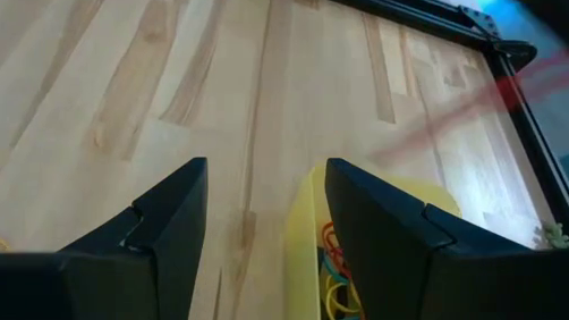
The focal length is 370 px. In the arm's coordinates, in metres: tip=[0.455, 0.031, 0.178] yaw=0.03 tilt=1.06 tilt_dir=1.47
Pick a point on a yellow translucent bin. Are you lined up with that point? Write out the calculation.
Yellow translucent bin: pixel (308, 215)
Going straight down, the gripper lands at: (193, 311)
Offset right in the image ≈ 0.069 m
Offset up in the image ≈ 0.052 m
Image right, in the arm's axes = (cos(yaw), sin(yaw)) = (cos(0.03), sin(0.03)) = (1.000, 0.030)
Image up, in the arm's axes = (-sin(yaw), cos(yaw)) = (-0.030, 1.000)
Move = offset right × image right + offset up × image up = 0.069 × (1.000, 0.030) + 0.052 × (-0.030, 1.000) = (0.067, 0.054) m
Target = tip + move = (0.455, 0.031) + (0.067, 0.054) = (0.522, 0.085) m
Distance to move = √(0.067² + 0.054²) = 0.086 m
Lined up (within 0.02 m)? 0.086 ≥ 0.02, so no
